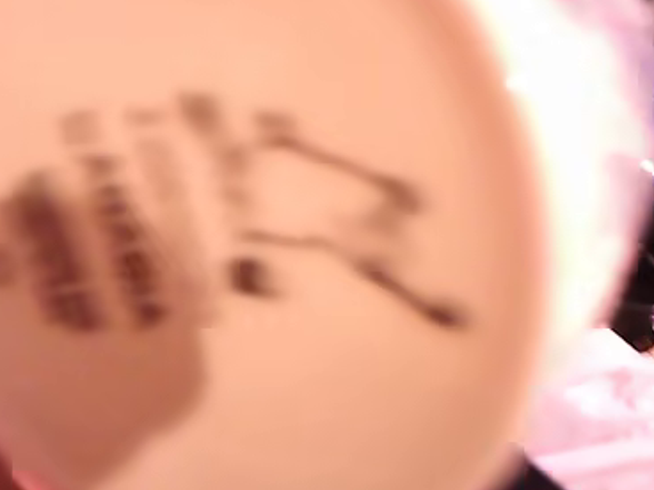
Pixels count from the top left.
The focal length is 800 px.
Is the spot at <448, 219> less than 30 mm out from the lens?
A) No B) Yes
A) No

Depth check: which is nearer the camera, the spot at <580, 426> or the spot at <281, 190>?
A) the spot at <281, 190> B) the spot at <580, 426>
A) the spot at <281, 190>

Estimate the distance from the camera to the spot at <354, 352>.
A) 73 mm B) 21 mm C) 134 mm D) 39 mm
A) 73 mm

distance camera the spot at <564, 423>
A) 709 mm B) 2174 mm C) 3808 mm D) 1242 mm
D) 1242 mm

